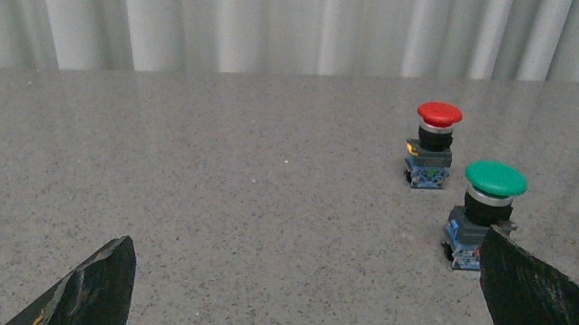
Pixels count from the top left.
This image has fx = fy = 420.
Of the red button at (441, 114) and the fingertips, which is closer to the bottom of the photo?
The fingertips are closer to the bottom edge than the red button at (441, 114).

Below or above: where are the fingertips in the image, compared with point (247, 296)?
The fingertips appear above point (247, 296) in the image.

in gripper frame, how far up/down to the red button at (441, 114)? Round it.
Go 8 cm down.

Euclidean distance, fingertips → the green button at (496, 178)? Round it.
approx 23 cm

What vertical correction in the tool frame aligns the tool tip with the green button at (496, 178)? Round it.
Move 8 cm down.

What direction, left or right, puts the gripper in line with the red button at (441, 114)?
Right, that's it.

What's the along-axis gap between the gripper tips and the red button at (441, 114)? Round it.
The red button at (441, 114) is 25 cm ahead.

